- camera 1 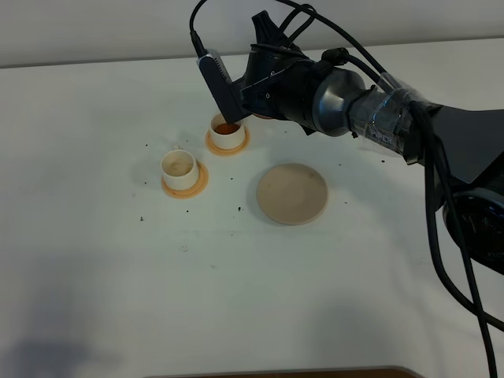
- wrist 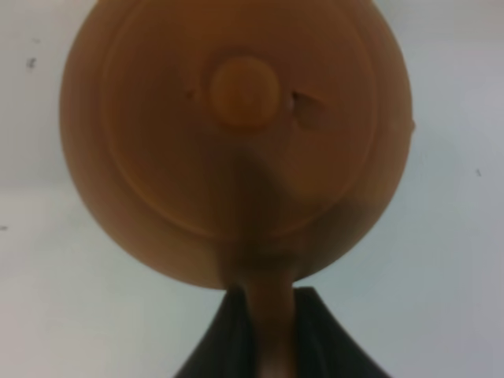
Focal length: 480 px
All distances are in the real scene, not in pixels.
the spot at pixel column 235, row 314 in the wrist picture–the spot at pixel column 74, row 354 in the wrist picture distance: 0.214 m
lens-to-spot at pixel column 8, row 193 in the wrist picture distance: 0.199 m
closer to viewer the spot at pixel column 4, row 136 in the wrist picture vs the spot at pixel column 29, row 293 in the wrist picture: the spot at pixel column 4, row 136 in the wrist picture
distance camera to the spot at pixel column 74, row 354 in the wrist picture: 0.278 m
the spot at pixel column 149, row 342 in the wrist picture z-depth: 0.279 m
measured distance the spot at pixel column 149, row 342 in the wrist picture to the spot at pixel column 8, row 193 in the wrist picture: 0.125 m
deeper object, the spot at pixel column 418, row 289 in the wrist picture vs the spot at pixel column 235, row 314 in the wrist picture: the spot at pixel column 418, row 289 in the wrist picture
